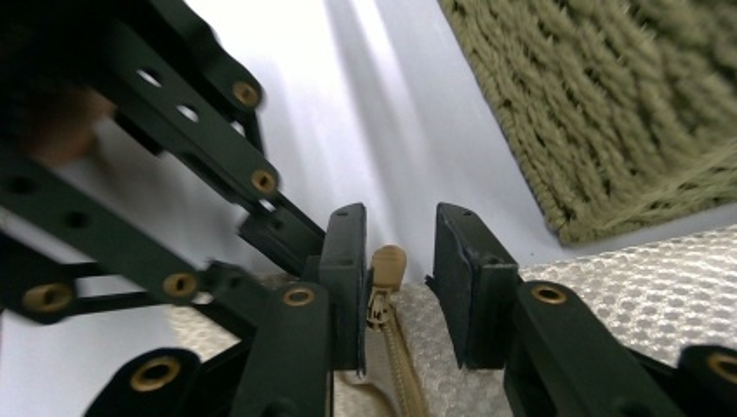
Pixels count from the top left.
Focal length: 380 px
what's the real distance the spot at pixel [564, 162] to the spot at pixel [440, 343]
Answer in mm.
71 millimeters
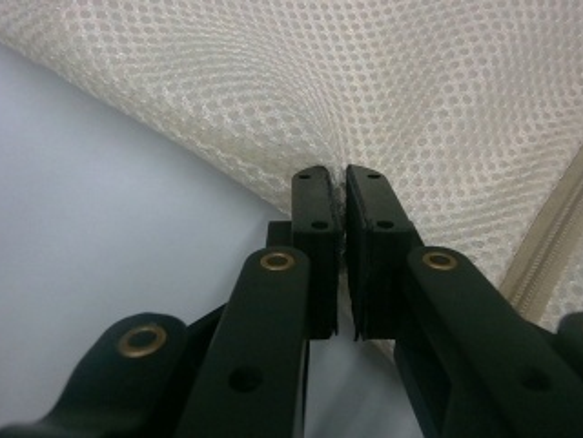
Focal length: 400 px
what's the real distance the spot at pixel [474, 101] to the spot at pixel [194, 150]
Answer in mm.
99 millimeters
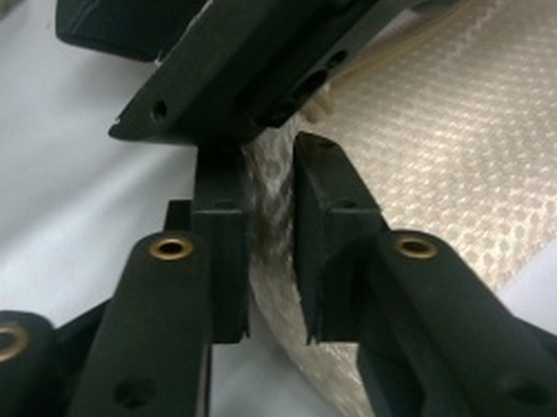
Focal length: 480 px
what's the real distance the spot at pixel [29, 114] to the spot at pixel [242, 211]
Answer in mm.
80 millimeters
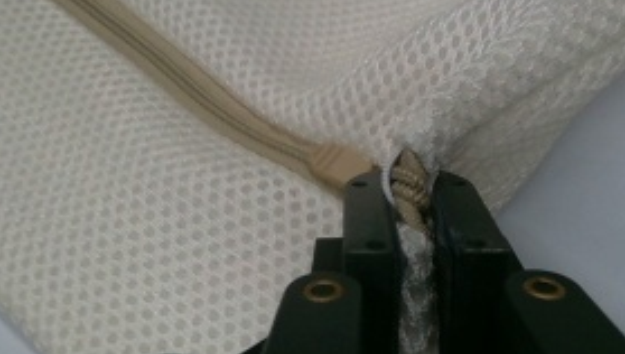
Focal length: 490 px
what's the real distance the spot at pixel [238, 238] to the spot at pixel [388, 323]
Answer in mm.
59 millimeters
